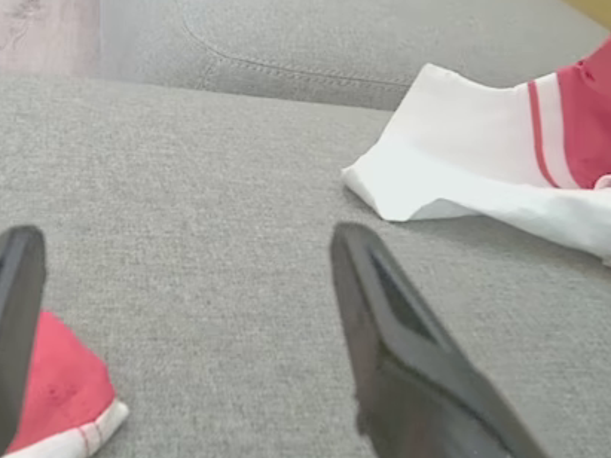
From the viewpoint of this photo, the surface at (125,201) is 26cm away.
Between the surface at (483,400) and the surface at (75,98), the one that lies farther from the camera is the surface at (75,98).
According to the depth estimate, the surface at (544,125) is 35cm from the camera.
